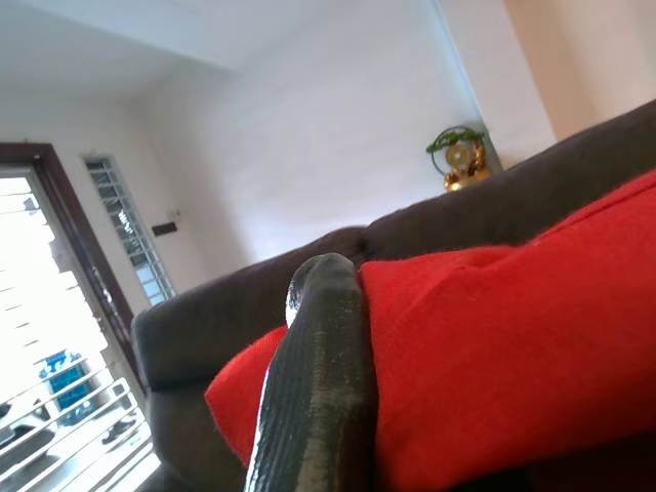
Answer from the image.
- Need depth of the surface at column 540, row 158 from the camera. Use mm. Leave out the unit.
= 710
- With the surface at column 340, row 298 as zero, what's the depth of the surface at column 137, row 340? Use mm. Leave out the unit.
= 937
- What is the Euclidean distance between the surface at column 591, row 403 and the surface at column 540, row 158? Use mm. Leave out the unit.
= 741
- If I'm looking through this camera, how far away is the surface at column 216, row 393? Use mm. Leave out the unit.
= 83
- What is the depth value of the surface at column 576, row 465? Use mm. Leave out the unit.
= 70
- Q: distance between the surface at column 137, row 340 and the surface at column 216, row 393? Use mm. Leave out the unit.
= 1044
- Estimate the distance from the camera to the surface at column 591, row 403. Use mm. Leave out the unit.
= 66
